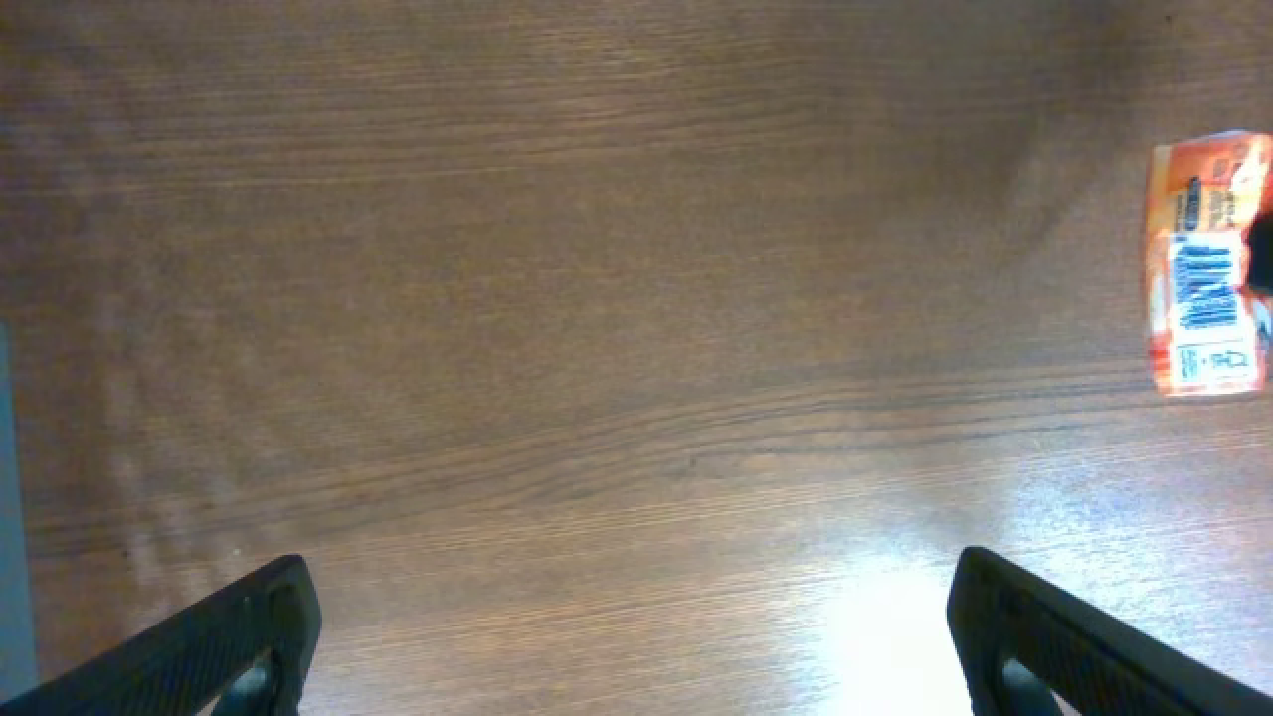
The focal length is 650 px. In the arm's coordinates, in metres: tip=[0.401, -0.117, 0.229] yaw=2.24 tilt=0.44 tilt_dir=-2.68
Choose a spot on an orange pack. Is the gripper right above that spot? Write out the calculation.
Orange pack: at (1208, 191)
Where the gripper would land: (591, 412)
Gap right in the image ≈ 0.193 m
Gap up in the image ≈ 0.087 m
Image right, in the arm's axes = (cos(yaw), sin(yaw)) = (cos(2.24), sin(2.24)) = (-0.620, 0.784)
Image up, in the arm's axes = (-sin(yaw), cos(yaw)) = (-0.784, -0.620)
Move = gap right * image right + gap up * image up = 0.193 * (-0.620, 0.784) + 0.087 * (-0.784, -0.620) = (-0.188, 0.097) m
New position = tip + move = (0.401, -0.117) + (-0.188, 0.097) = (0.213, -0.020) m
Length of the move = sqrt((-0.188)^2 + 0.097^2) = 0.212 m
Lined up (within 0.02 m)? 0.212 >= 0.02, so no
